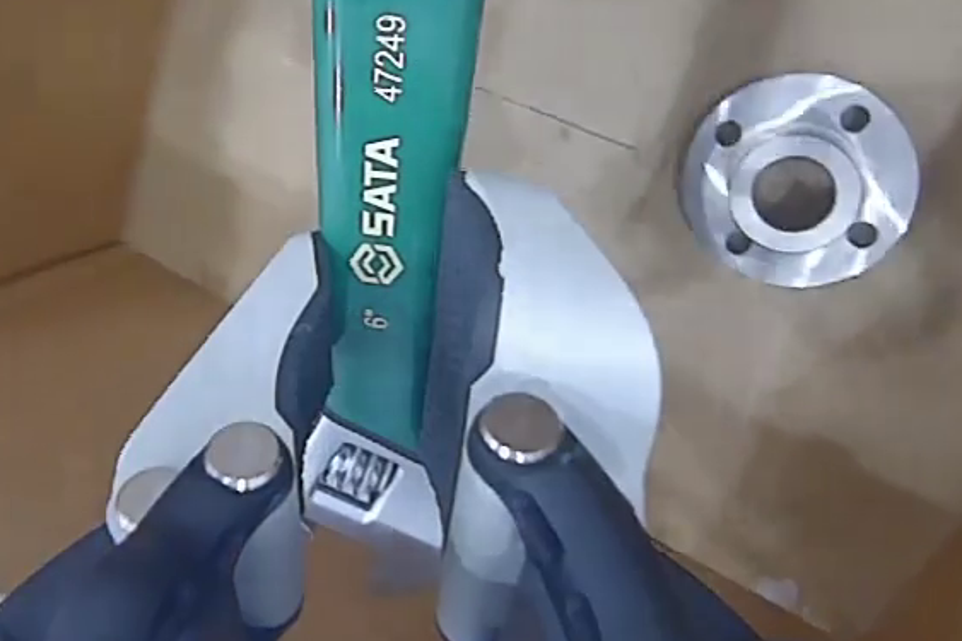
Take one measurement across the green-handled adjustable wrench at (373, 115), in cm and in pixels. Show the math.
Real size ~ 2.1 cm
Edge pixels: (316, 111), (467, 122)
Apparent size = sqrt((467 - 316)**2 + (122 - 111)**2) = 151 px
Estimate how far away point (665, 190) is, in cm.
22.9
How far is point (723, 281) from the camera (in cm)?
22.7
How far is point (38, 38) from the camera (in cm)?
24.7
